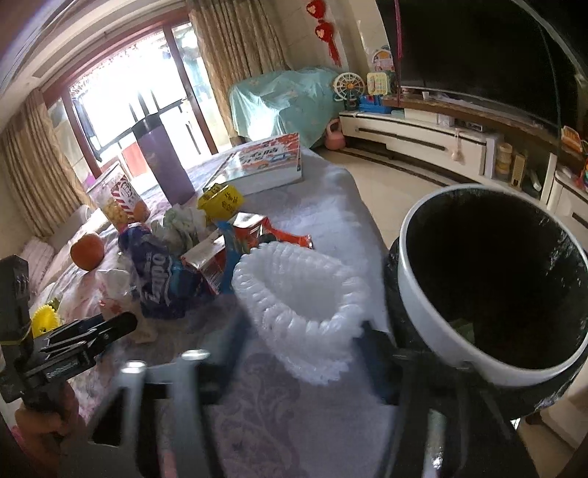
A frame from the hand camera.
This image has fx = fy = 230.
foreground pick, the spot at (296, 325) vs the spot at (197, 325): the spot at (296, 325)
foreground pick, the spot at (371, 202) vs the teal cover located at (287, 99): the spot at (371, 202)
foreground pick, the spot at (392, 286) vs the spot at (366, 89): the spot at (392, 286)
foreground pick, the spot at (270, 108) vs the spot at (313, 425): the spot at (313, 425)
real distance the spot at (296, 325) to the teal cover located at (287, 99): 1754 mm
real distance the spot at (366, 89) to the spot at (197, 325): 1792 mm
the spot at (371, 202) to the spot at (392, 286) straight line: 987 mm
